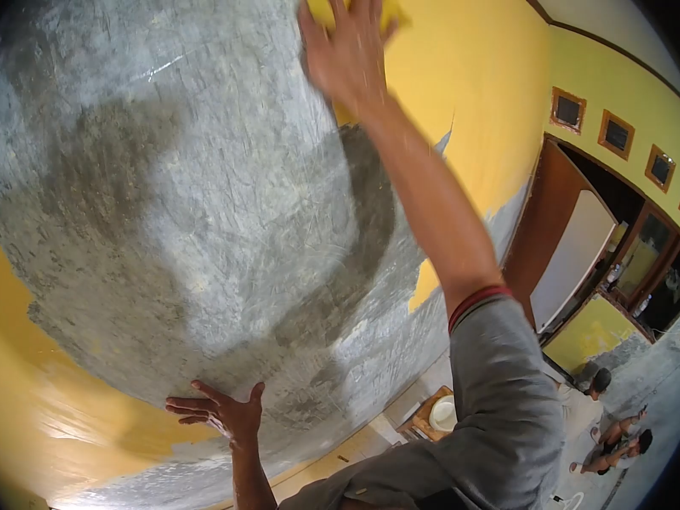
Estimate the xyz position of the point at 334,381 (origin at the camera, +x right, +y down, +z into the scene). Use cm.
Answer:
(-1.2, 36.2, 68.8)

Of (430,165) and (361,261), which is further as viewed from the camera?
(361,261)

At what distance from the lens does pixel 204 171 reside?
0.667ft

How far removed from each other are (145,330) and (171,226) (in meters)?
0.135

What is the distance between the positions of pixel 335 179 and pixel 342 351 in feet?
1.397

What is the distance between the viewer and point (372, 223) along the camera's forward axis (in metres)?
0.411

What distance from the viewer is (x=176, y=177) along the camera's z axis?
18.8 centimetres

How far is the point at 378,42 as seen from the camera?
0.683 feet

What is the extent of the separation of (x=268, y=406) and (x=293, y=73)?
0.638 m

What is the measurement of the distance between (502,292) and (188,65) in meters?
0.378

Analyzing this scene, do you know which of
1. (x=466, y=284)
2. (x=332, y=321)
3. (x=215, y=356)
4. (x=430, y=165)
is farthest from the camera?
(x=332, y=321)

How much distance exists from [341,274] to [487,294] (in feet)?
0.770

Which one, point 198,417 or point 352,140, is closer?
point 352,140

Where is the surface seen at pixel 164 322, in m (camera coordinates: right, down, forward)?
(-0.202, 0.079, 0.245)

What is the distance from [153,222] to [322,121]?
201 mm

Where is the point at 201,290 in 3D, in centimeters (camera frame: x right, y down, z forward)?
(-15.6, 4.0, 26.2)

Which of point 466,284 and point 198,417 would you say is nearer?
point 466,284

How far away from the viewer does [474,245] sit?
260 millimetres

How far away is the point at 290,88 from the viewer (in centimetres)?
21.3

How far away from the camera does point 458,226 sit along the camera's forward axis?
0.256 metres

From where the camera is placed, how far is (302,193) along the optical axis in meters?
0.294

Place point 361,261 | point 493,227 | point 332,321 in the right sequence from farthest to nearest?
1. point 493,227
2. point 332,321
3. point 361,261

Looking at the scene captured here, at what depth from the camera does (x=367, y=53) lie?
7.85 inches
